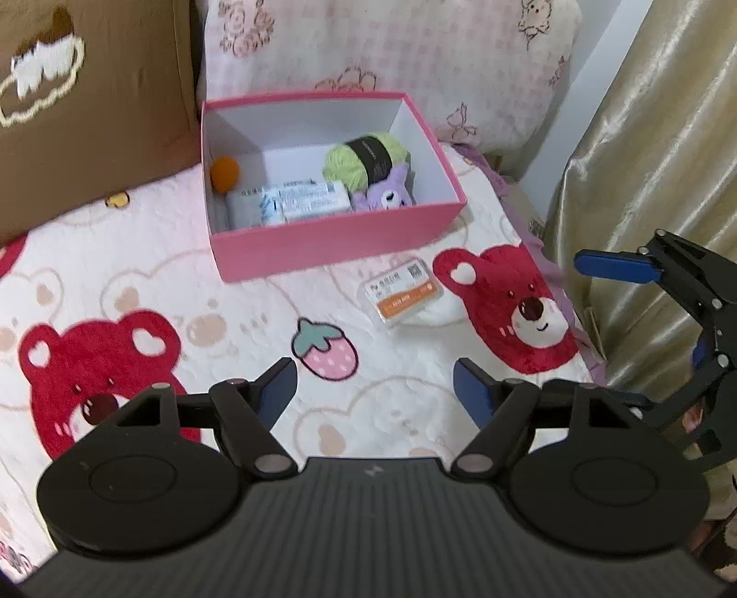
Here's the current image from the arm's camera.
**Question:** the surface at 320,146 further than 35 inches from cam
Reply YES or NO.
**Answer:** NO

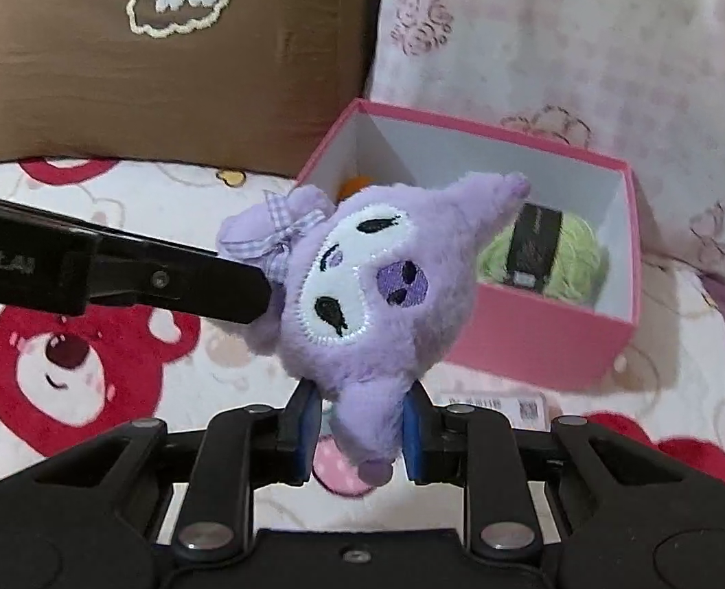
**Question:** the surface at 490,366 further than 7 inches from cam
Reply YES or NO.
**Answer:** YES

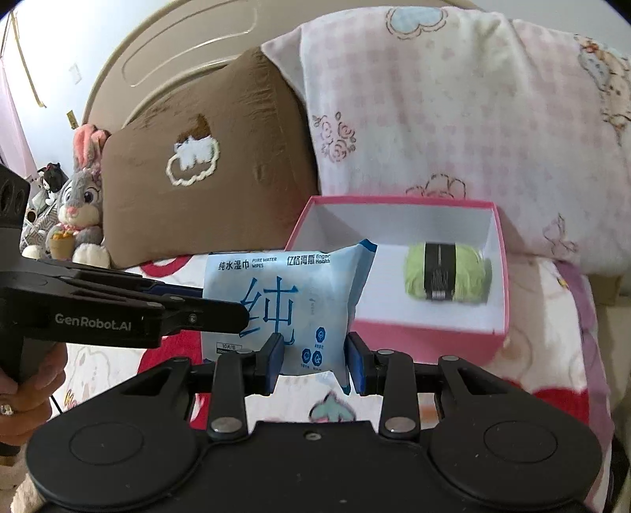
**Question:** the surface at 340,71 further than 7 inches from cam
Reply YES or NO.
**Answer:** YES

